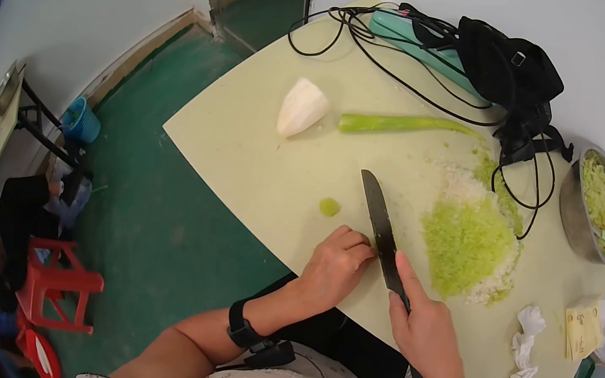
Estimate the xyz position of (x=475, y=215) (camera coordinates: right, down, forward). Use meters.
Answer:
(0.243, 0.041, 0.310)

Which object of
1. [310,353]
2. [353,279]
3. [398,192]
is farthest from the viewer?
[310,353]

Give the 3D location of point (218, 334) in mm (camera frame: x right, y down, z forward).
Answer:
(-117, 185, 286)

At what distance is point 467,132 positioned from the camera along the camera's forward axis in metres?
0.40

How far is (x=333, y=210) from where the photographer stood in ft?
1.16

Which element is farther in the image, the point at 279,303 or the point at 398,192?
the point at 398,192

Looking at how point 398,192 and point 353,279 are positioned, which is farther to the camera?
point 398,192

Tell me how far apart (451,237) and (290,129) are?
279 millimetres

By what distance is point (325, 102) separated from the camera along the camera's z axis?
1.160ft

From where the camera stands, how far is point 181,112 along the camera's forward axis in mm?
405

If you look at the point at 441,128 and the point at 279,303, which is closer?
the point at 279,303

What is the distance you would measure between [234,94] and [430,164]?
0.34 meters

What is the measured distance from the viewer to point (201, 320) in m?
0.30

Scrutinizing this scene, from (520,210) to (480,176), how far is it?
0.363 feet

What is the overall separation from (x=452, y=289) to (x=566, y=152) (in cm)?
49.7

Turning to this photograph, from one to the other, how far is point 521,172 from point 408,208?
0.900ft

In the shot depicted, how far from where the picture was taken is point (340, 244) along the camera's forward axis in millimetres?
290

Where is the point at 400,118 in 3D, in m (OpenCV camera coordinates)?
(0.155, -0.115, 0.387)

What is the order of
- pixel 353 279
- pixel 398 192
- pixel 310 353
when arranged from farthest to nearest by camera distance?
pixel 310 353, pixel 398 192, pixel 353 279

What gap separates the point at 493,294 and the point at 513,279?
0.06 m

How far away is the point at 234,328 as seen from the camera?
28.6 cm

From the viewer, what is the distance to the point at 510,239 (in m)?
0.28

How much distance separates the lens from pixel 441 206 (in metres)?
0.35
